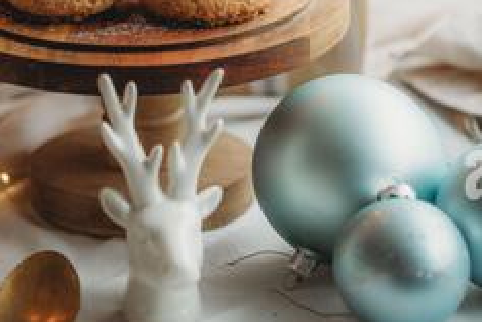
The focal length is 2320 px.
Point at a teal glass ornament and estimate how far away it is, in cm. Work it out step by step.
Location: (341, 156)
Opposite edges: (259, 202), (423, 111)
Apparent size = sqrt((423 - 259)^2 + (202 - 111)^2) = 188 px
Real size ≈ 9.3 cm
Distance = focal length * real size / apparent size = 2320 * 9.3 / 188 = 114.8 cm
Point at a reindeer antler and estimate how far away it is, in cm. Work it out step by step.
Location: (130, 144)
Opposite edges: (107, 76), (150, 204)
Apparent size = sqrt((150 - 107)^2 + (204 - 76)^2) = 135 px
Real size ≈ 6.5 cm
Distance = focal length * real size / apparent size = 2320 * 6.5 / 135 = 111.7 cm
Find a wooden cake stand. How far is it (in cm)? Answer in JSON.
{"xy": [142, 64], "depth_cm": 114.2}
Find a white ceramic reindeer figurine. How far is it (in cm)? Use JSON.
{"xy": [163, 208], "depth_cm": 111.7}
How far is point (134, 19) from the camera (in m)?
1.194
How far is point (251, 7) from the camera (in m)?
1.182
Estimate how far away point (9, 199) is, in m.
1.266
